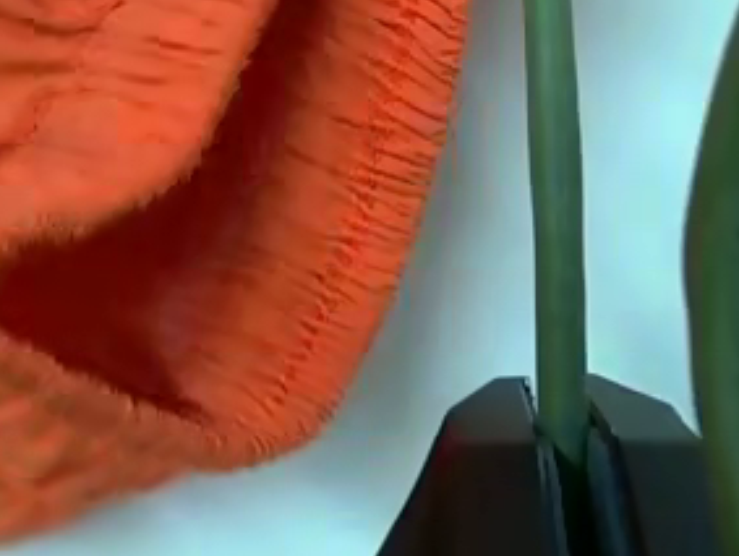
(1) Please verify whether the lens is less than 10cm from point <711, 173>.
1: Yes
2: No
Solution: 1
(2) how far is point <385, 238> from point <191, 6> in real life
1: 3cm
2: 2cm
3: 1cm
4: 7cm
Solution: 1
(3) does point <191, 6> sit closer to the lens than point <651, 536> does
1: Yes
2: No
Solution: 2
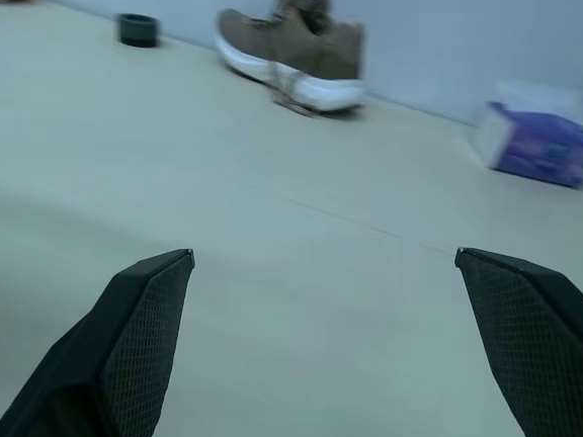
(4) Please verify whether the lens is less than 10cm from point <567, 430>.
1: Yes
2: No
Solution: 1
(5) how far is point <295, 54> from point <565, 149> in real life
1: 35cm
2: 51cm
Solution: 1
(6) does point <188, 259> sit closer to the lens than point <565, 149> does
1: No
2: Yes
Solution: 2
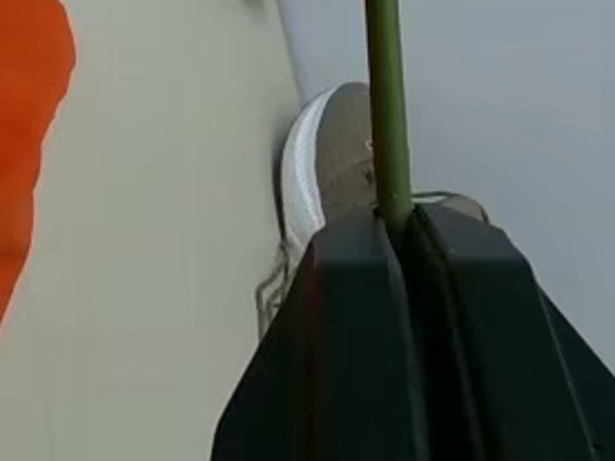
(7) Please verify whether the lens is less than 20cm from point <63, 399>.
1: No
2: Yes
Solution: 1
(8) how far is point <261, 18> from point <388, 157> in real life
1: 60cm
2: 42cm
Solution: 1
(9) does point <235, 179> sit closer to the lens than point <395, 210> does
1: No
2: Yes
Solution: 1
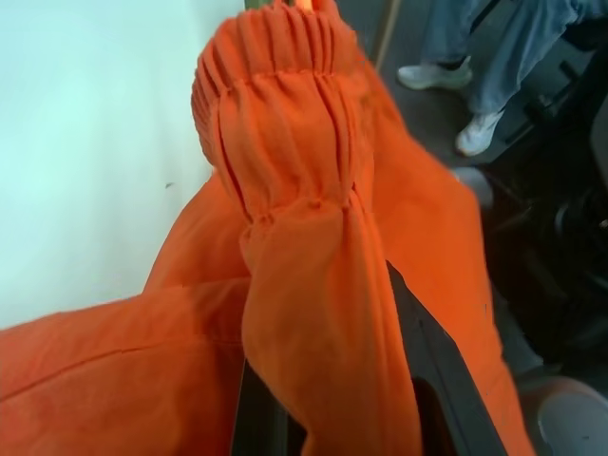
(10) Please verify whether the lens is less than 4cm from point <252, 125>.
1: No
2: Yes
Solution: 1
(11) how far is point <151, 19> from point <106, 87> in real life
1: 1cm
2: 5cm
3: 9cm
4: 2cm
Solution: 3
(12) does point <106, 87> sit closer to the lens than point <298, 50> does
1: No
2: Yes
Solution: 1
